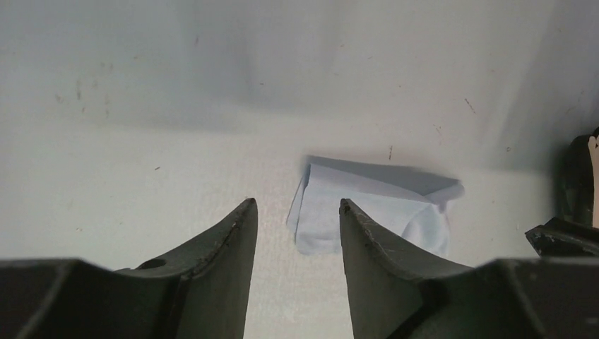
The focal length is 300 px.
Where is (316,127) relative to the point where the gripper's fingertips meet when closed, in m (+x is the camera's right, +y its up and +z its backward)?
(0.012, 0.045, -0.045)

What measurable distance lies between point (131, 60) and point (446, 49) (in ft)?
0.619

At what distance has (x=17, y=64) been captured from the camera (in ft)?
0.478

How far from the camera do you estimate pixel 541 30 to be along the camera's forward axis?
20.7 cm

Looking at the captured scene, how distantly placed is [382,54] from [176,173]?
14.6cm

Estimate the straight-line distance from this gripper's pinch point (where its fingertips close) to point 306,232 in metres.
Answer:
0.078

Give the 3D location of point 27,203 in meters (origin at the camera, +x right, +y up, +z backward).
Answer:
(-0.154, -0.019, -0.169)

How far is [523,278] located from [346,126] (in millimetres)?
172

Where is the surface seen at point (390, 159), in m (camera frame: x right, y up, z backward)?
(0.064, 0.008, -0.216)

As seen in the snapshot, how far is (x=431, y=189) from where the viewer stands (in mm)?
235

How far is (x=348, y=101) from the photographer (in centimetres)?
19.3

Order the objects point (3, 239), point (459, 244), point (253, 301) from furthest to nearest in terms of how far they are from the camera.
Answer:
1. point (459, 244)
2. point (253, 301)
3. point (3, 239)

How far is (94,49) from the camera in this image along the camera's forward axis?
0.151m

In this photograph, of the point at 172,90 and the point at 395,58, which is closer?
the point at 172,90

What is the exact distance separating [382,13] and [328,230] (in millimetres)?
148

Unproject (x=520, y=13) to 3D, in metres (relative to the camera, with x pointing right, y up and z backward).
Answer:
(0.146, 0.104, -0.199)

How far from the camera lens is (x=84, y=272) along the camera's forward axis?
3.6cm

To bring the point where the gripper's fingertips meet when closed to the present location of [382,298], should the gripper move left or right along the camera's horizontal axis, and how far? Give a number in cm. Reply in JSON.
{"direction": "right", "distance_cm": 2.1}

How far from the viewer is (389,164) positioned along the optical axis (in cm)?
21.8

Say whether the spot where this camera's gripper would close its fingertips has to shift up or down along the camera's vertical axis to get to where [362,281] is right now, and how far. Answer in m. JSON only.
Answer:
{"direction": "down", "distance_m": 0.017}

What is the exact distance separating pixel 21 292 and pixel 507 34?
262 millimetres

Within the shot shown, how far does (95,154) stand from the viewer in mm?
168

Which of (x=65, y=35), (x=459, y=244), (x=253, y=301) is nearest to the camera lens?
(x=65, y=35)

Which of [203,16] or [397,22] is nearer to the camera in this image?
[203,16]

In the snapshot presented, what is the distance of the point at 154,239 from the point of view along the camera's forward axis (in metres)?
0.196

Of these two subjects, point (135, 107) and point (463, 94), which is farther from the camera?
point (463, 94)

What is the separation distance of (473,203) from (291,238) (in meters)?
0.155
